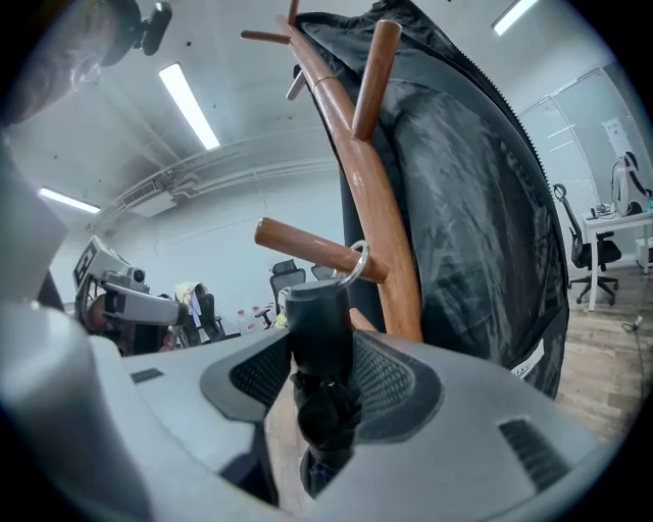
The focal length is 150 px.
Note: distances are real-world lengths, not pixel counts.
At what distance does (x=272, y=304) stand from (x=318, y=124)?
12.250ft

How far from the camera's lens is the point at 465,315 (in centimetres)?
6.6

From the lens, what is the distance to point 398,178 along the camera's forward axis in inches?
4.31

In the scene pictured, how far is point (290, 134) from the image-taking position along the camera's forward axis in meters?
2.40

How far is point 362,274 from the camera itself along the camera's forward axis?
10.4 centimetres

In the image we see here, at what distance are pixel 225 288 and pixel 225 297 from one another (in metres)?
0.17

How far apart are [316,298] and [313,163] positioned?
310.6 centimetres

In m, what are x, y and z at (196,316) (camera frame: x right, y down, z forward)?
(-1.305, 0.594, 1.228)

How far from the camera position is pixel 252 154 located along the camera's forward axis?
2.43 metres

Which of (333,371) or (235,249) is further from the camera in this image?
(235,249)

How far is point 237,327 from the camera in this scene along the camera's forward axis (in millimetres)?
2453

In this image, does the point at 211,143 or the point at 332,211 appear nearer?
the point at 211,143

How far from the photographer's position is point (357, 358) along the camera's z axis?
0.08 meters

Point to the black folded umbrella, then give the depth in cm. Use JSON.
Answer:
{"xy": [318, 335], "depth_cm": 8.2}

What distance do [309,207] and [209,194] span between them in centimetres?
205.8

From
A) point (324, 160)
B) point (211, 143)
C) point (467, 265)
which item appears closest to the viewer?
point (467, 265)

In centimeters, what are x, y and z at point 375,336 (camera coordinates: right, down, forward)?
(2.7, 4.4, 7.7)

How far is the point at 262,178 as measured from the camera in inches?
101.68
